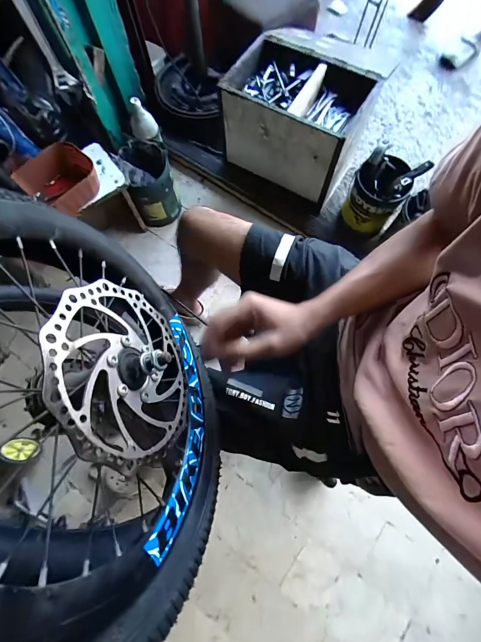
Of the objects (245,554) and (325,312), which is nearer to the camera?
(325,312)

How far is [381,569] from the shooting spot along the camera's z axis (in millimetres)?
751

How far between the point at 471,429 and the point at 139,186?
0.95 m

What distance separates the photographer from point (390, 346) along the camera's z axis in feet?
1.09

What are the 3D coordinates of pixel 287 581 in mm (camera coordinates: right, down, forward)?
(123, 676, 761)

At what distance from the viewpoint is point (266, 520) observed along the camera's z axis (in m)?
0.81

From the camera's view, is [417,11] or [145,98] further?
[417,11]

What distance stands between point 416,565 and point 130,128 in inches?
63.66

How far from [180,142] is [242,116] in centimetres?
34.7

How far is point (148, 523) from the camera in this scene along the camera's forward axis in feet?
0.85

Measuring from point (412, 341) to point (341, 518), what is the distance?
0.73 m

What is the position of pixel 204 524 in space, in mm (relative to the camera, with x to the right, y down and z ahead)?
(-37, 208, 300)

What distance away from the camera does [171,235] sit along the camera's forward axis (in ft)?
3.45

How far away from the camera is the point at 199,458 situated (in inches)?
13.26

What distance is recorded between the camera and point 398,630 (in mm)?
712

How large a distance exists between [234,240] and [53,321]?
0.35 meters

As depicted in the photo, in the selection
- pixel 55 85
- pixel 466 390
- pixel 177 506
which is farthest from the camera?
pixel 55 85

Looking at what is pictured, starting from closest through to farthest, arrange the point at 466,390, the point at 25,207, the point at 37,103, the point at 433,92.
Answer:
the point at 466,390 < the point at 25,207 < the point at 37,103 < the point at 433,92

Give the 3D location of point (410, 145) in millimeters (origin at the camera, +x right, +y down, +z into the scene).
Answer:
(760, -782, 1310)

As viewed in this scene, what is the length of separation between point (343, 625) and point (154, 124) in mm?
1583

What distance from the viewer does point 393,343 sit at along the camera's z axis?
1.079 ft

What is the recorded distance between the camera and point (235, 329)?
1.068ft

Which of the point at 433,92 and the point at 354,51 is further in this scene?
the point at 433,92
